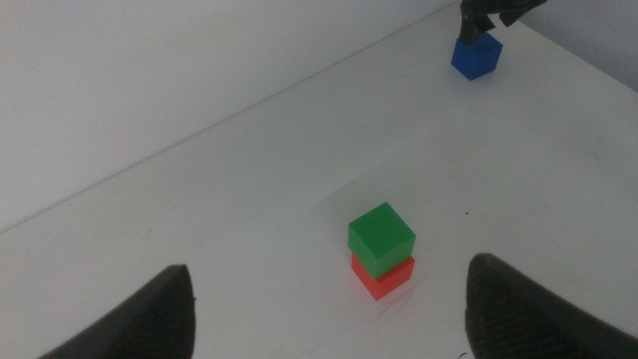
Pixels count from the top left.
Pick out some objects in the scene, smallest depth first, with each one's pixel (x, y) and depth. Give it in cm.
green cube: [380, 239], 44.7 cm
red cube: [401, 273], 49.0 cm

